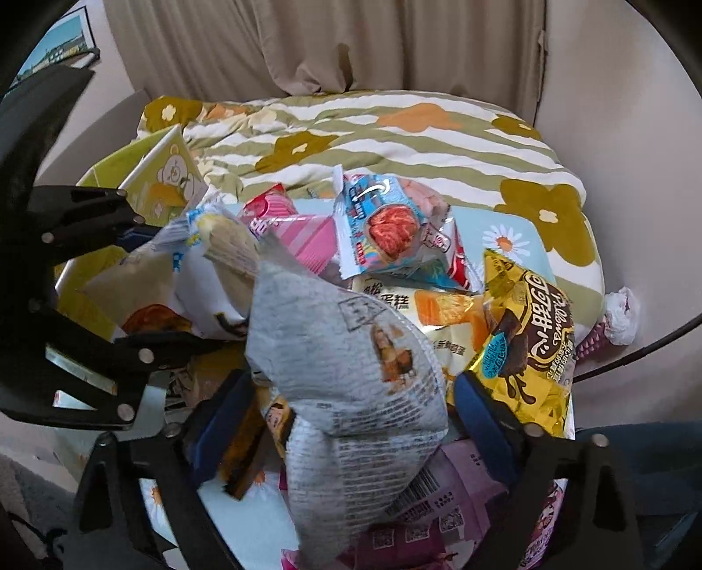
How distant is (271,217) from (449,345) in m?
0.152

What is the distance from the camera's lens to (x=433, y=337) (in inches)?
5.84

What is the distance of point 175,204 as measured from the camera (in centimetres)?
27.5

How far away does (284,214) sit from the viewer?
0.192m

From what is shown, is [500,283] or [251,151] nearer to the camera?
[500,283]

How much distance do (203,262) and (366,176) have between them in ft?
0.439

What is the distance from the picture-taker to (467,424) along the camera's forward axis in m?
0.092

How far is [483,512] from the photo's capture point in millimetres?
72

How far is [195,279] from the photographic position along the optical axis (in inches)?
4.28

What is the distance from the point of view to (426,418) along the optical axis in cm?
8.6

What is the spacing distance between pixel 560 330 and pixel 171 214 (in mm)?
400

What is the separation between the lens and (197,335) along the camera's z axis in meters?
0.112

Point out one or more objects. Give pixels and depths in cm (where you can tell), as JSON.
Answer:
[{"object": "green bear-print box", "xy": [171, 176], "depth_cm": 25.4}, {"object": "crumpled white wrapper", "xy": [623, 320]}, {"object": "yellow chocolate pack", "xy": [527, 333], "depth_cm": 11.9}, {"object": "light blue daisy-print tray", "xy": [513, 237], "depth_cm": 24.3}, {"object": "pink pack", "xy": [303, 237], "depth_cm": 18.6}, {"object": "grey rice-roll bag", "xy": [347, 368], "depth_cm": 7.9}]

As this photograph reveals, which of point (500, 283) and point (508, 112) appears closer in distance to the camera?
point (500, 283)

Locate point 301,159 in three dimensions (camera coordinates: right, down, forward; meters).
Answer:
(-0.140, -0.386, 0.666)

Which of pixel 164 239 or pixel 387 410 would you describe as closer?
pixel 387 410

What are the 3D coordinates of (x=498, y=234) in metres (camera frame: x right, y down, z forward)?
(0.155, -0.068, 0.248)

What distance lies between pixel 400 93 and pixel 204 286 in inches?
43.94
